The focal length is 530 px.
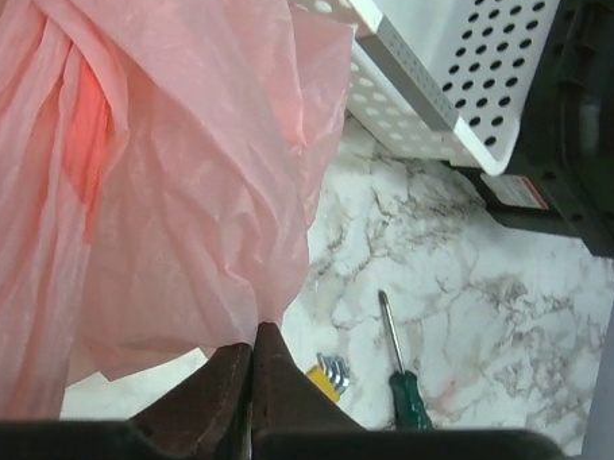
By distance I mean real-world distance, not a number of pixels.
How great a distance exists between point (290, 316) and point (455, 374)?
229mm

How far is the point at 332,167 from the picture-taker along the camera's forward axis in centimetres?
35.1

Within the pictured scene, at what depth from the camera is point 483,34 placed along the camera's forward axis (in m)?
0.39

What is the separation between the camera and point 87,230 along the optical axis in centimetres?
17.3

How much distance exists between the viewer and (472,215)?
0.48 m

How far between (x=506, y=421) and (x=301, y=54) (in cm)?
53.2

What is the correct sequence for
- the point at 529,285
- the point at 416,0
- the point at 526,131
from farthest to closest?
the point at 529,285 → the point at 416,0 → the point at 526,131

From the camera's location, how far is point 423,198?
42.5 cm

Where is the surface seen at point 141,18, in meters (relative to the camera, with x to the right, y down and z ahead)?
(-0.049, -0.062, 0.156)

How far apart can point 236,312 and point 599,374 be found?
2.672 ft

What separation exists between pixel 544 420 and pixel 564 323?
0.12 meters

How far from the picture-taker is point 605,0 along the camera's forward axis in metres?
0.34

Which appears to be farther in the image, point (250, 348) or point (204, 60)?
point (204, 60)

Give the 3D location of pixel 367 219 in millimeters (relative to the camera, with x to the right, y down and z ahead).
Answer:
(43, -7, 381)

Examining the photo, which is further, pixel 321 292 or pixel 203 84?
pixel 321 292

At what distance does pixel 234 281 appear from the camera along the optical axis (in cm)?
14.7

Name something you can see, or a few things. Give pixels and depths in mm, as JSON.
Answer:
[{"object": "bag", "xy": [114, 166], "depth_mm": 170}]

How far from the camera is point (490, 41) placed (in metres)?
0.39
